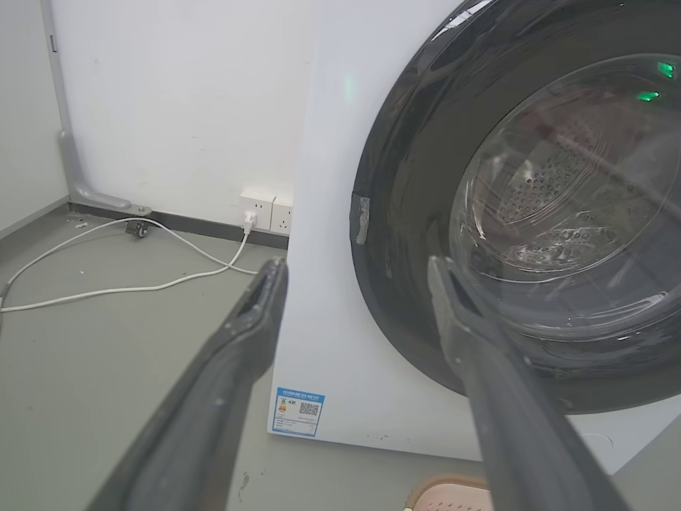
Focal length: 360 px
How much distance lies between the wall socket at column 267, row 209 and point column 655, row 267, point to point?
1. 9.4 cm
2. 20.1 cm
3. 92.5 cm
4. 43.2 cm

3. 92.5 cm

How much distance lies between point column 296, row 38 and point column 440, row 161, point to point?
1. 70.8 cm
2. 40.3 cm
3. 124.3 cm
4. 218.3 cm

1. 70.8 cm

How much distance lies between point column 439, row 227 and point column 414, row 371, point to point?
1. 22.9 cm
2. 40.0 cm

1. 22.9 cm

